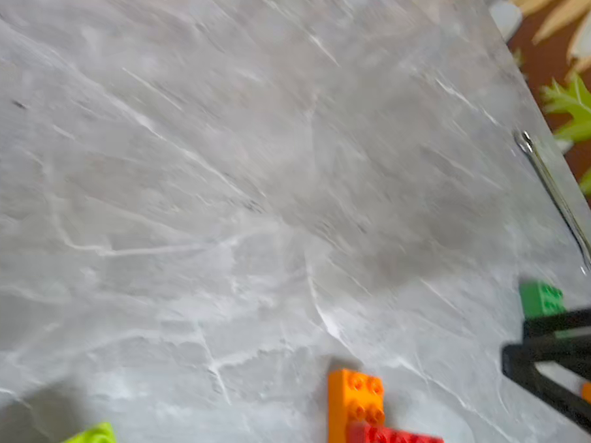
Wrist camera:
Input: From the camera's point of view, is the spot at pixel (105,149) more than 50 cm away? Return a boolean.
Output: False
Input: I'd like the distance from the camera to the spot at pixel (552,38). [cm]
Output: 70.6 cm.
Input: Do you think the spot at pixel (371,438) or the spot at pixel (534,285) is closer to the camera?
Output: The spot at pixel (371,438).
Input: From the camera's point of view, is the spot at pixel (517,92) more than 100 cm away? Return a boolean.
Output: False
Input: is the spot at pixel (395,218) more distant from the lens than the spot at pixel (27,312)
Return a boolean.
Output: True
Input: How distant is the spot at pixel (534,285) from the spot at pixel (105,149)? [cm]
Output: 41.6 cm.
